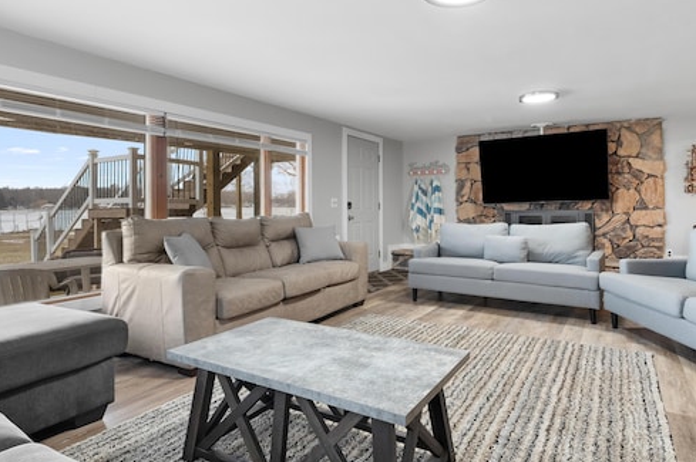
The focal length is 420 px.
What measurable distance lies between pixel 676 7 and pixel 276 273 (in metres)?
3.23

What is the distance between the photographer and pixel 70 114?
3.12 metres

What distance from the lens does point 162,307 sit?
2.78 metres

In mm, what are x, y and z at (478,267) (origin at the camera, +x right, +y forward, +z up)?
(1300, 4122, -360)

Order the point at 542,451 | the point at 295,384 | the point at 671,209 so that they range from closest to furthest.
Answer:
the point at 295,384
the point at 542,451
the point at 671,209

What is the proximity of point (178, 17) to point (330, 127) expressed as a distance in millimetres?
3117

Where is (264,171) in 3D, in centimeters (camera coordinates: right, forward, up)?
(-92, 479, 68)

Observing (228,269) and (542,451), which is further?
(228,269)

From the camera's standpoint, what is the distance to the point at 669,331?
9.02ft

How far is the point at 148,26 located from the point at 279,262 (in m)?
2.21

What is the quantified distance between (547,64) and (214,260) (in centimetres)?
310

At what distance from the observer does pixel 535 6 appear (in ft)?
7.18

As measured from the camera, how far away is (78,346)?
2057 millimetres

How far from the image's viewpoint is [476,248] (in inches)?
180

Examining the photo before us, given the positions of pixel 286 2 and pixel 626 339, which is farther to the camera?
pixel 626 339

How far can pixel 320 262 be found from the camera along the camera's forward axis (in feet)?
13.7

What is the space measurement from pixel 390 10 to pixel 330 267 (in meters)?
2.29

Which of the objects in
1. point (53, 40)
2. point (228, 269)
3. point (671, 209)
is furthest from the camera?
point (671, 209)

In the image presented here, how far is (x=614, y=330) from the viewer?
3.36m

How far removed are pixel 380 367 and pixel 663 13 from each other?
2477 millimetres

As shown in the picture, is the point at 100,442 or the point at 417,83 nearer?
the point at 100,442

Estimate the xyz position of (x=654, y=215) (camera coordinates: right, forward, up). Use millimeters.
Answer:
(4033, 5262, 205)

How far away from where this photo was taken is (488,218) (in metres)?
6.42
